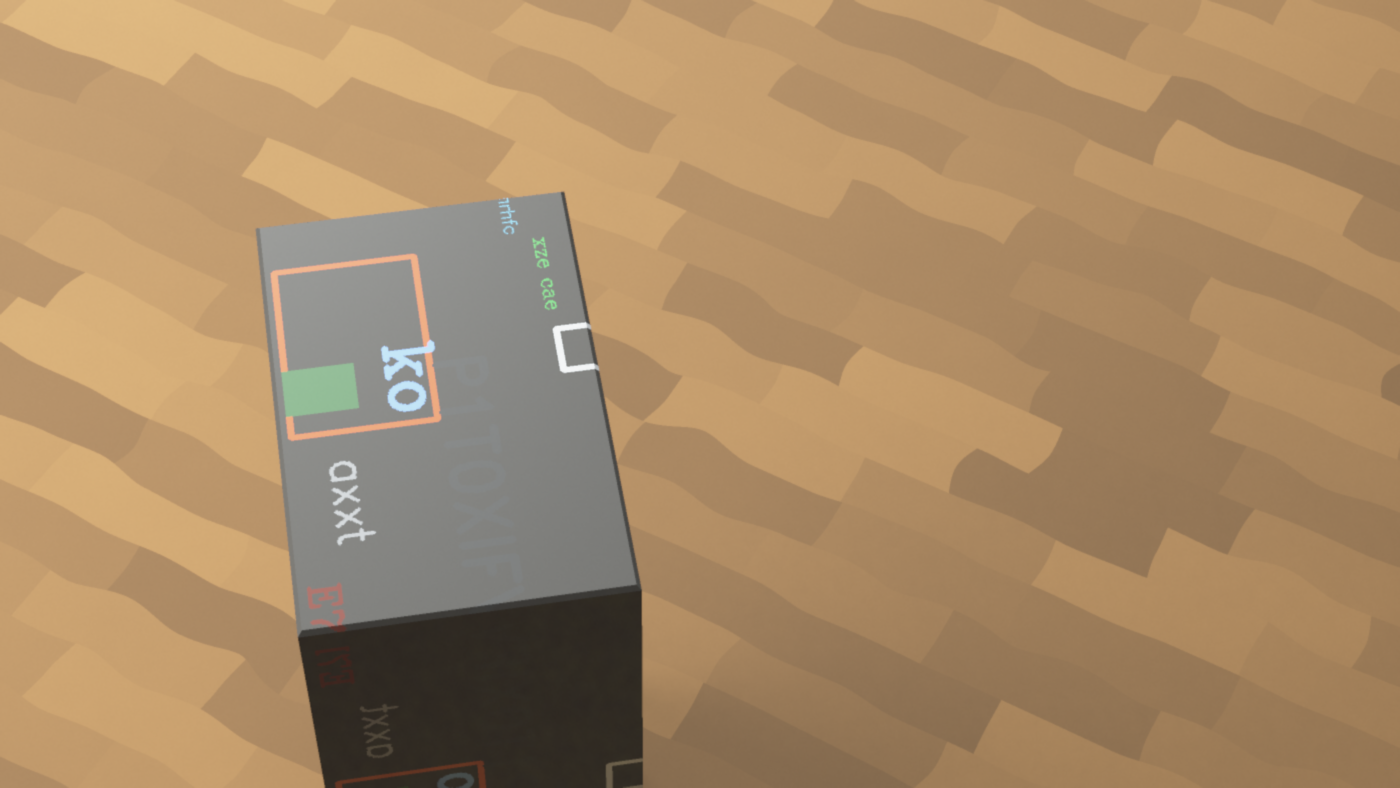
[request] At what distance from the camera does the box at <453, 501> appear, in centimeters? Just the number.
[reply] 48.0
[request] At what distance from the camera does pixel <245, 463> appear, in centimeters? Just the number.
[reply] 69.4
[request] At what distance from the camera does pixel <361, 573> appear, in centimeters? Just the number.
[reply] 47.0
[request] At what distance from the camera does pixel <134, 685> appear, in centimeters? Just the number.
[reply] 65.4
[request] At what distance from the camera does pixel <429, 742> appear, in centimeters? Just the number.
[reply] 49.6
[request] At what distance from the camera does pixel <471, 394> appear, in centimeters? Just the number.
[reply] 49.4
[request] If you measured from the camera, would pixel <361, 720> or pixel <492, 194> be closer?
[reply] pixel <361, 720>
